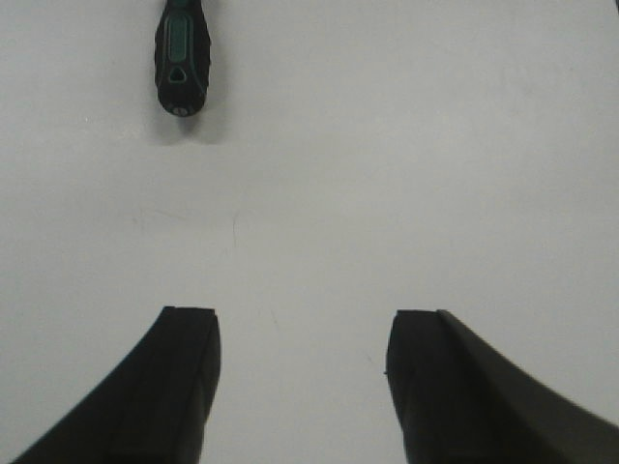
how far is the spot at pixel [189, 384] from the spot at pixel [243, 212] in real life
I need it in millimeters. Roughly is fine. Just the number. 187
please estimate depth for the spot at pixel [243, 212]
I need it in millimeters. Roughly is fine. Just the number. 271
Camera-to-spot at pixel [54, 246] range? I need it in millimeters. Roughly is fine. Just the number. 264
From the camera, how far is the spot at pixel [273, 141]? I need it in millimeters. Roughly is fine. Just the number. 286
